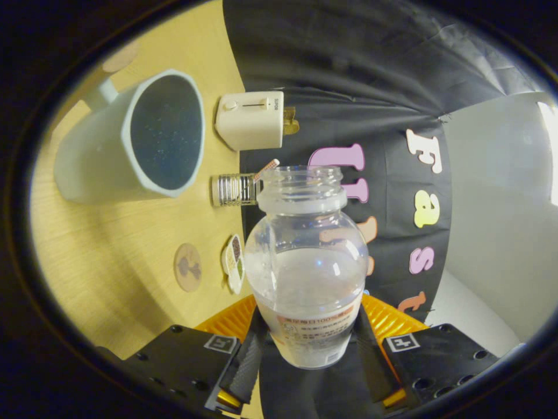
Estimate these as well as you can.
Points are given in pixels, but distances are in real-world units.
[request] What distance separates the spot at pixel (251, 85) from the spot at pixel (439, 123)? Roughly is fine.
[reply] about 1.42 meters
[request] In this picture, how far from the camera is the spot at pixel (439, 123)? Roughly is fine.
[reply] about 0.96 meters
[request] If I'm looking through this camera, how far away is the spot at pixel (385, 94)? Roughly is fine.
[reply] about 0.81 meters
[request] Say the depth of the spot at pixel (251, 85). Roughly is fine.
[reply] about 0.80 meters
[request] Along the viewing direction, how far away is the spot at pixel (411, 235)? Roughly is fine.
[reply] about 0.91 meters
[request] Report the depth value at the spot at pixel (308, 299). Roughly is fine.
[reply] about 0.08 meters
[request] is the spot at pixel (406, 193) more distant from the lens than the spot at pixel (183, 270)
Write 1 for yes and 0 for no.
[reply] 1
